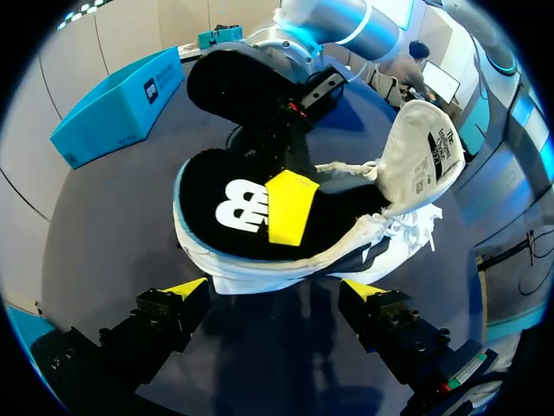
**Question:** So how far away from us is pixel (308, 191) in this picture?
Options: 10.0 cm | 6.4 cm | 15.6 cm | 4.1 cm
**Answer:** 10.0 cm

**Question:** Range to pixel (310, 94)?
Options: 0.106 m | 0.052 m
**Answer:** 0.106 m

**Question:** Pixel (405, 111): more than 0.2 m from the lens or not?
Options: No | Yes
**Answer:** No

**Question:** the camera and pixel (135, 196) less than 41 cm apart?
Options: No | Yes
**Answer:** Yes

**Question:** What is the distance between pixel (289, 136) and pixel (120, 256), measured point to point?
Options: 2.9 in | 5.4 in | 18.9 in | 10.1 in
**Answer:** 10.1 in

